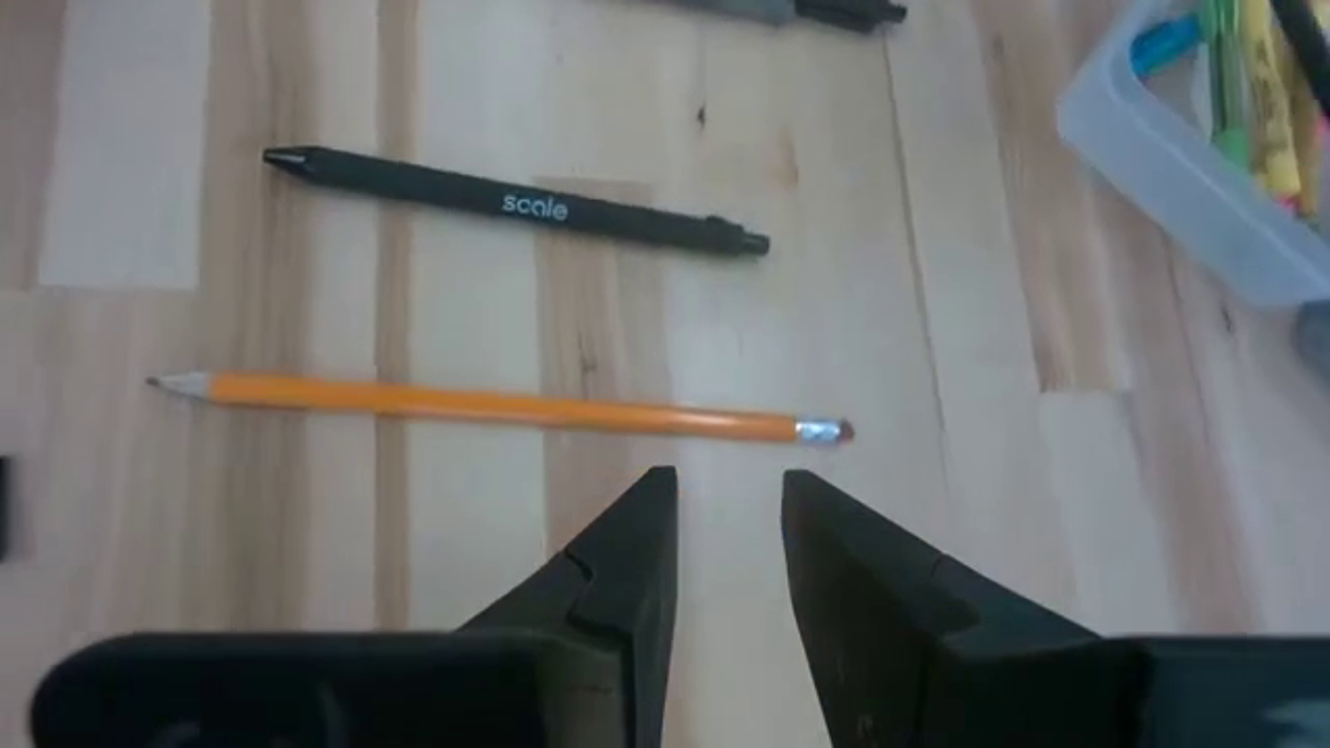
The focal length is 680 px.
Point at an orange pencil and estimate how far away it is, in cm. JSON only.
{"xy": [256, 391], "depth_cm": 16.8}
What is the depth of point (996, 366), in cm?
23.7
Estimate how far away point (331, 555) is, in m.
0.169
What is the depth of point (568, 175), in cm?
20.6
